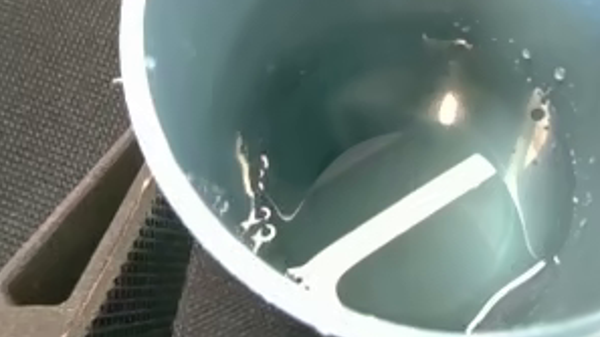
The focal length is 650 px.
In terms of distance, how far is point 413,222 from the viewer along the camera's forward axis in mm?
137

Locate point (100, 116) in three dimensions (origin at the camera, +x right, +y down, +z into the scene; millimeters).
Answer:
(-49, -14, 174)

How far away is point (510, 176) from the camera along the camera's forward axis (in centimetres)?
13.6

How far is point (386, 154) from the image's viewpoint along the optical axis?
14.1cm

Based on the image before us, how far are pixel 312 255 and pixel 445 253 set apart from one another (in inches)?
1.10

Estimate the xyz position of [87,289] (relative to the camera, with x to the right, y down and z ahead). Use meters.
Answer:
(-0.025, 0.014, 0.083)

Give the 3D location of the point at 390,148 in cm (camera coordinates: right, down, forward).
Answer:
(2.0, -0.4, 14.1)

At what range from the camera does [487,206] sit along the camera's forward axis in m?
0.137

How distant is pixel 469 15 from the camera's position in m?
0.112

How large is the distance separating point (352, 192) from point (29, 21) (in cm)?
10.4

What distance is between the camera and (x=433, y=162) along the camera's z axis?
0.458 feet

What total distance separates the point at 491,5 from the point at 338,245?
0.194 feet

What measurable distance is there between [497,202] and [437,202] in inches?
0.52

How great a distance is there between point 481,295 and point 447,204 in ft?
0.066

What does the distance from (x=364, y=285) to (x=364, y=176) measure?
0.076 ft

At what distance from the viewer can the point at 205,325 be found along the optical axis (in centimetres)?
15.6

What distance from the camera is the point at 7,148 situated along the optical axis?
17.6 centimetres

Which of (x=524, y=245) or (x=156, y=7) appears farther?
(x=524, y=245)

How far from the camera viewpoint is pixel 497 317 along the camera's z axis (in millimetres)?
129
